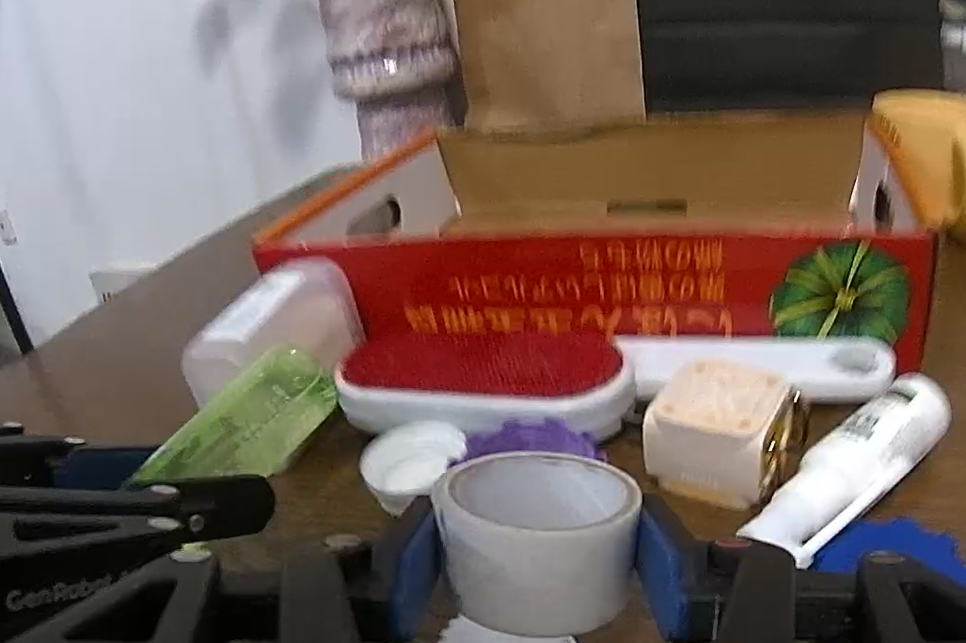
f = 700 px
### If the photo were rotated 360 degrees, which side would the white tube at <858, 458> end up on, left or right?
right

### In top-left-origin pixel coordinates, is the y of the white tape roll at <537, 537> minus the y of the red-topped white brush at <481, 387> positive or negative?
positive

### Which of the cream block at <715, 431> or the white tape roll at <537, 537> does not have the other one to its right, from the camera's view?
the cream block

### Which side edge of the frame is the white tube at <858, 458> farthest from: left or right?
left

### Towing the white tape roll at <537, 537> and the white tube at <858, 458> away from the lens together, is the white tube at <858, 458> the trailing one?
no

